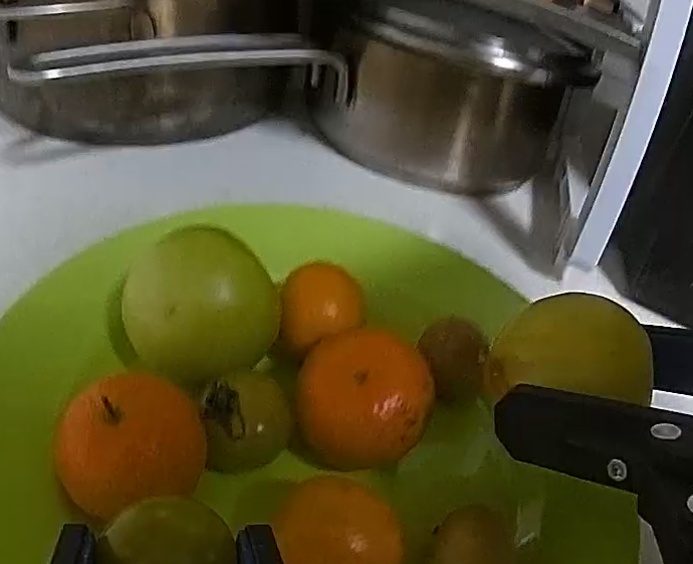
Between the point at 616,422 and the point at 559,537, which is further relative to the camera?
the point at 559,537

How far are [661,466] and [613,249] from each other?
0.260m

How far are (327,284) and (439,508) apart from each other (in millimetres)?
81

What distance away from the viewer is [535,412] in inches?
5.57

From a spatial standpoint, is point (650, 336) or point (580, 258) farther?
point (580, 258)

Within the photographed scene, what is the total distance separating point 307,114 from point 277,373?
23.7 cm

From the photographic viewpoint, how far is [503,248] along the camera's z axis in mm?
317

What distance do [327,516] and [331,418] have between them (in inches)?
1.26

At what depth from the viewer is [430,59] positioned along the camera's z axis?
0.974ft

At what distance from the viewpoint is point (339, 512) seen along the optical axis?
0.144m

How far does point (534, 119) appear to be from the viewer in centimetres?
33.1

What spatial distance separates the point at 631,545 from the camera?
17.1 centimetres

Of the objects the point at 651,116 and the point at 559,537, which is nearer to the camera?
the point at 559,537

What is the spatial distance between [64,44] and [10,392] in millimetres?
190

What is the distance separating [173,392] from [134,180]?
0.180m

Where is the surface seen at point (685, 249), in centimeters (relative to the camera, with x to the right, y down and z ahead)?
(17.8, -2.3, 28.5)

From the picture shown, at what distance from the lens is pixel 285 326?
0.661ft

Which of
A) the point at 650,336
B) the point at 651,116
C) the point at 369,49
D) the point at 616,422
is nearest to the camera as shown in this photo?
the point at 616,422

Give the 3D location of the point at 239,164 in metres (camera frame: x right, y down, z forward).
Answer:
(-0.056, -0.065, 0.331)

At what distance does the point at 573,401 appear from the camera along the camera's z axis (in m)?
0.135

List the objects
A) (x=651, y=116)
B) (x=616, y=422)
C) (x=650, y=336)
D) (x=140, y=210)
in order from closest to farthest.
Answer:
(x=616, y=422)
(x=650, y=336)
(x=651, y=116)
(x=140, y=210)

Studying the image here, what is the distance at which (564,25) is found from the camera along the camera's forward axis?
0.231 m

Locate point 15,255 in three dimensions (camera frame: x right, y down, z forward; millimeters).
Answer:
(-142, -15, 242)
